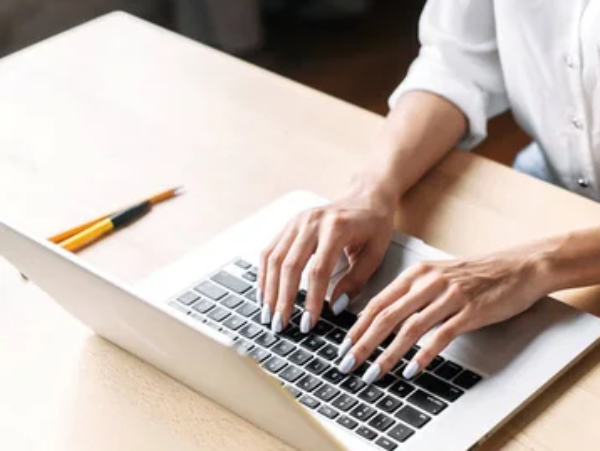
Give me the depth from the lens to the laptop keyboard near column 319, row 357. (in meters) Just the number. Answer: 1.45
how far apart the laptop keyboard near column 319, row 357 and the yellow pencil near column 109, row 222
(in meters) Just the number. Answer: 0.28
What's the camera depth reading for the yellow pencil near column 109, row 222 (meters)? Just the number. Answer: 1.62
